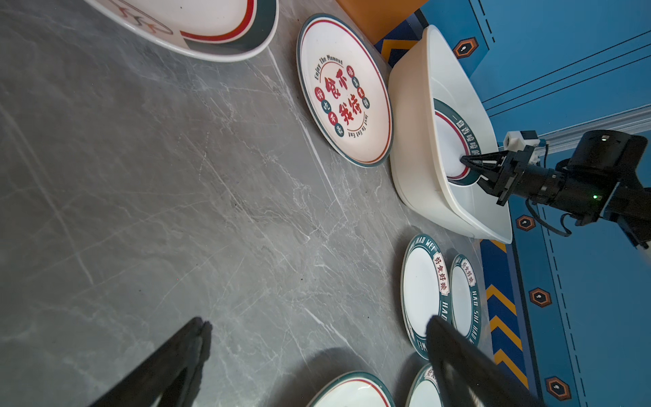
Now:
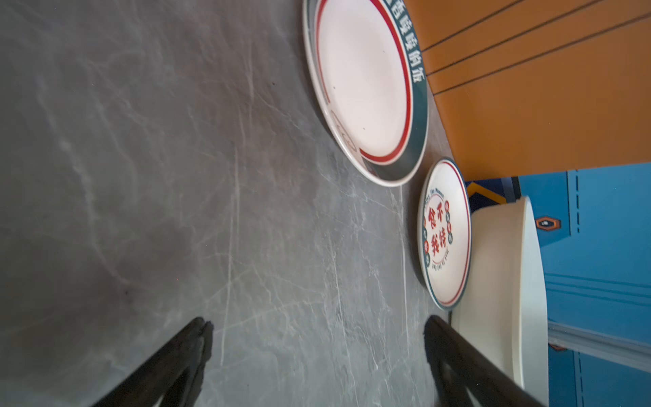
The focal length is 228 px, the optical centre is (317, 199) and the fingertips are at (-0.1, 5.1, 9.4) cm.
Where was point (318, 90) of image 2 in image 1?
out of view
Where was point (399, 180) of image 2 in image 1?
[250, 50]
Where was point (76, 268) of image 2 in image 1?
out of view
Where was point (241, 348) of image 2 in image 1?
[112, 264]
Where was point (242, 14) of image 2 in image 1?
out of view
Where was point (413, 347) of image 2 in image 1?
[351, 211]
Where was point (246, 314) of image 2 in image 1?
[101, 234]
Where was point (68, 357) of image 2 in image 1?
out of view
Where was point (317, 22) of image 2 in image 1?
out of view
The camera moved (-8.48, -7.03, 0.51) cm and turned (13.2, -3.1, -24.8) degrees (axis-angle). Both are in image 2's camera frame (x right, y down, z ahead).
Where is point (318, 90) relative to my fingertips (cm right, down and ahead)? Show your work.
Same point in image 1: out of view, so can't triangulate
Depth by eye ≈ 15.6 cm
Right of the camera ≈ 0.0 cm
Down from the camera ≈ -7.0 cm
Offset = (right, down, depth) - fingertips = (0.0, -7.0, 15.6) - (-0.1, 5.1, 9.4) = (0.1, -12.1, 6.2) cm
Between the fingers? no
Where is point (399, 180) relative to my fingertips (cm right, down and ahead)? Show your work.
Same point in image 1: (250, 50)
Lens distortion: small
Without the rotation = (250, 50) rotated by (-13.2, 3.1, 24.8) degrees = (319, 106)
Parallax in x = 319 - 399 = -80 px
Pixels from centre = 319 - 317 = 2 px
Depth = (focal length * move right - pixels from centre * move ahead) / parallax = (228 * (-8.48) - 2 * 0.51) / (-80) = (-1933.44 - 1.02) / (-80) = -1934.46 / (-80) = 24.2 cm
Right of the camera = (x - centre x) * depth / focal length = (399 - 317) * 24.2 / 228 = 8.7 cm
Down from the camera = (y - centre y) * depth / focal length = (180 - 199) * 24.2 / 228 = -2.0 cm
Offset = (right, down, depth) - fingertips = (8.7, -2.0, 24.2) - (-0.1, 5.1, 9.4) = (8.8, -7.1, 14.8) cm
Between the fingers? no
